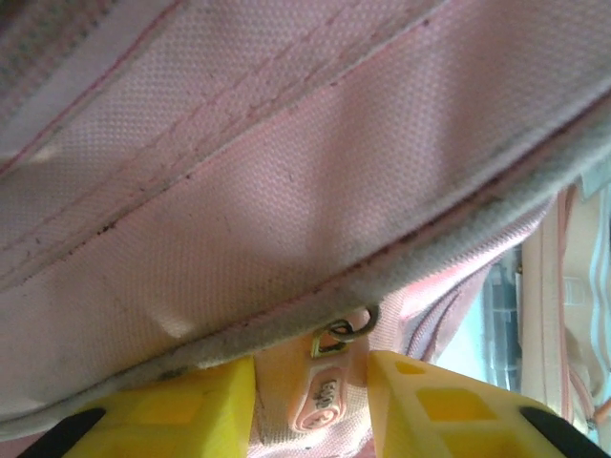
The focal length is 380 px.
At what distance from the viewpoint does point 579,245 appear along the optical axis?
0.311 meters

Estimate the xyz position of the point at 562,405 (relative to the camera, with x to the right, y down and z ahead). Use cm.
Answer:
(18.0, 12.1, 25.9)

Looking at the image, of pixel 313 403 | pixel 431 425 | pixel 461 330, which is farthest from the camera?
pixel 461 330

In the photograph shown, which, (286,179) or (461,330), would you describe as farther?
(461,330)

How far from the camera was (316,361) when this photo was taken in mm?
81

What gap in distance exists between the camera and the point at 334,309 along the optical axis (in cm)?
6.6

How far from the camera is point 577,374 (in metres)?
0.272

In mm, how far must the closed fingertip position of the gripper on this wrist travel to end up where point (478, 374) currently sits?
252

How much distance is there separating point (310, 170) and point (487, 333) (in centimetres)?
28.7

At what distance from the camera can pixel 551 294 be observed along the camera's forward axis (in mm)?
270

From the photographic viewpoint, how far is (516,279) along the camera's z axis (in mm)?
284

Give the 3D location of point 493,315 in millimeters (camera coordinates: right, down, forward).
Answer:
(149, 66, 295)

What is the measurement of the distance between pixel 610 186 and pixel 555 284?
5.01 inches

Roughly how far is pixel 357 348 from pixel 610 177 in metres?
0.341

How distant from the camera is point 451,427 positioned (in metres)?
0.059

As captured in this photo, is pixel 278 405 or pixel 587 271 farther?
pixel 587 271

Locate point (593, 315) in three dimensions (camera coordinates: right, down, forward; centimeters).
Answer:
(24.6, 7.2, 31.8)

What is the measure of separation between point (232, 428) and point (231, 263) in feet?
0.091

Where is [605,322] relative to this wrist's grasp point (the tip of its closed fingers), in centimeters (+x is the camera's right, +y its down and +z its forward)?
(26.0, 4.5, 23.0)

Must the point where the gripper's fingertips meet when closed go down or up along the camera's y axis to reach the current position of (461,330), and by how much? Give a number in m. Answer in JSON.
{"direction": "down", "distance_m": 0.042}

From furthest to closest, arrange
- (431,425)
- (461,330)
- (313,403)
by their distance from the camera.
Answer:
(461,330) → (313,403) → (431,425)

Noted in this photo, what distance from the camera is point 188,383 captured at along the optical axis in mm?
73

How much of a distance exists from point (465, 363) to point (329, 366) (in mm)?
248

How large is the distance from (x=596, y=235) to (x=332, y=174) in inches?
13.94

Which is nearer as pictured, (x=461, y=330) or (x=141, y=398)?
(x=141, y=398)

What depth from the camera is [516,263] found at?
286 millimetres

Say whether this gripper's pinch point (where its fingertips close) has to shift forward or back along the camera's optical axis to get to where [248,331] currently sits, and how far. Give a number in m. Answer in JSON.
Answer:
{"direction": "back", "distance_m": 0.025}
